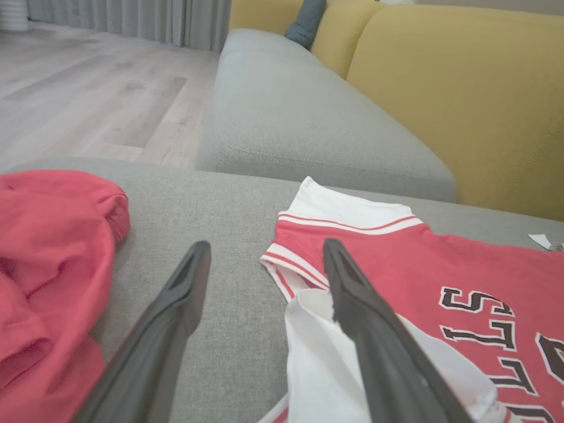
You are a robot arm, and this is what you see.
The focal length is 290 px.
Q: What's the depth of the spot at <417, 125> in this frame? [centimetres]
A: Roughly 87.5 centimetres from the viewpoint.
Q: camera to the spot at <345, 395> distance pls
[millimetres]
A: The depth is 145 millimetres.
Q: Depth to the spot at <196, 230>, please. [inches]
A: I'd say 10.1 inches.
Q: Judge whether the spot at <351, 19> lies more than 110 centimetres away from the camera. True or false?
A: true
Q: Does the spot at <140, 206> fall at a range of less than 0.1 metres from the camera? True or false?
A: false
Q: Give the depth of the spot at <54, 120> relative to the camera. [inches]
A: 45.7 inches or so.
